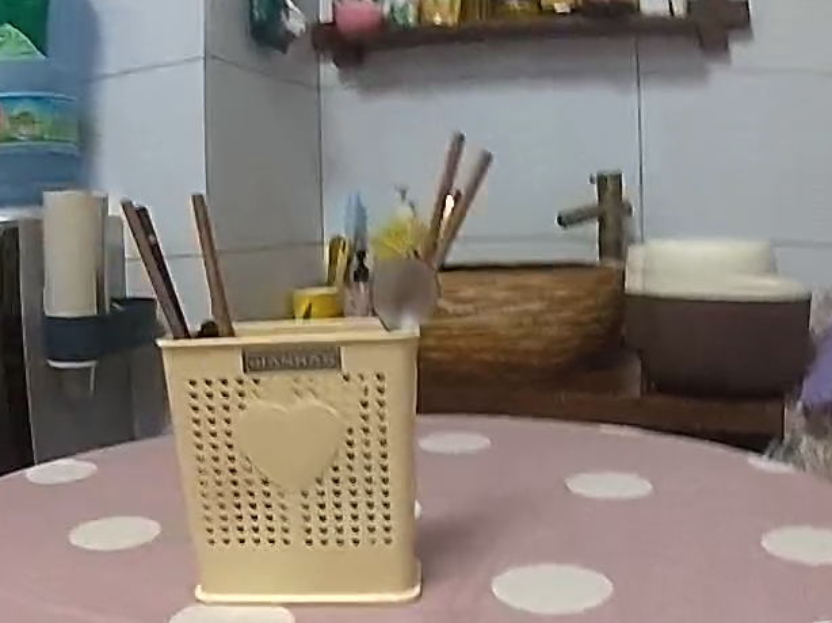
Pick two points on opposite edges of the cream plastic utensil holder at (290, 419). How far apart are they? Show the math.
True size ~ 13.1 cm
Edges: (178, 464), (413, 460)
Size in the image = sqrt((413 - 178)**2 + (464 - 460)**2) = 235 px
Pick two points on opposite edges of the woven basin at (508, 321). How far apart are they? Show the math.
True size ~ 14.5 cm
Edges: (521, 264), (521, 375)
Size in the image = 375 - 264 = 111 px
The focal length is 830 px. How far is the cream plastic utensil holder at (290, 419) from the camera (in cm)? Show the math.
Depth = focal length * true size / size in the image = 830 * 13.1 / 235 = 46.3 cm
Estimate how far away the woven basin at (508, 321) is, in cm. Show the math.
Depth = focal length * true size / size in the image = 830 * 14.5 / 111 = 108.4 cm
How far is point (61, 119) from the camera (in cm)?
107.7
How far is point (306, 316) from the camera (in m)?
1.38
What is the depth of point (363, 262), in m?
1.44
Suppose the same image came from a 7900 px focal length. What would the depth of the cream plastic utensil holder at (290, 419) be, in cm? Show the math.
Depth = focal length * true size / size in the image = 7900 * 13.1 / 235 = 440.4 cm
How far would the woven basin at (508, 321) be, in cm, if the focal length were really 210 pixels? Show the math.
Depth = focal length * true size / size in the image = 210 * 14.5 / 111 = 27.4 cm
